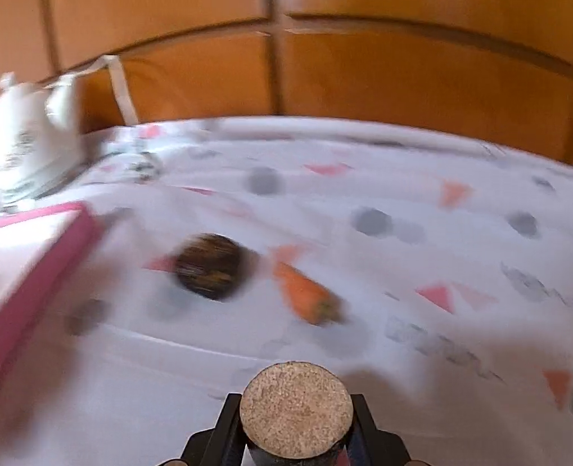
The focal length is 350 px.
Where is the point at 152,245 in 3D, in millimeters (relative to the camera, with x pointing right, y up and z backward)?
(-101, -6, -249)

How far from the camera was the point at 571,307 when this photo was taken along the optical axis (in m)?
0.182

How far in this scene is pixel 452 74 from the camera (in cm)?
35.1

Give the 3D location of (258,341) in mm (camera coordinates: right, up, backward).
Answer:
(-15, -56, -174)

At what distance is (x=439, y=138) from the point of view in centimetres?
37.6

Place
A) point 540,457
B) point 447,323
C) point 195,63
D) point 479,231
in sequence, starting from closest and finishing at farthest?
1. point 540,457
2. point 447,323
3. point 479,231
4. point 195,63

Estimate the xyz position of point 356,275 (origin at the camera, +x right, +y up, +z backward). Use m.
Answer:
(0.044, -0.026, -0.217)

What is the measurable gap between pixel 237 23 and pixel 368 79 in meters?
0.178

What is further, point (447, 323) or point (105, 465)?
point (447, 323)

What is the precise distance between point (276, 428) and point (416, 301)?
0.443 feet

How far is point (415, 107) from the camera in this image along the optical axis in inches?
15.19

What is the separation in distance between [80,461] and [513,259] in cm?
30.6

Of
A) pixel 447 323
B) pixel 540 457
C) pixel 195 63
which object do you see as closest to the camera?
pixel 540 457

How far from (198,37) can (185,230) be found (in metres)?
0.300

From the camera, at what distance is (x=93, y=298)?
8.03 inches

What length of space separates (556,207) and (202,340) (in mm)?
313

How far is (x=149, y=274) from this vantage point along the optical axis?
0.727 feet

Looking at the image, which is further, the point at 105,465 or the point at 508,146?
the point at 508,146

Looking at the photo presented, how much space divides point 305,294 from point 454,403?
0.315 feet

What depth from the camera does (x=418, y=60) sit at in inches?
14.00

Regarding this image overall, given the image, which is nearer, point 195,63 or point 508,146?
point 508,146

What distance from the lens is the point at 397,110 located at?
39.5cm

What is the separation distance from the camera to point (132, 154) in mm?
451
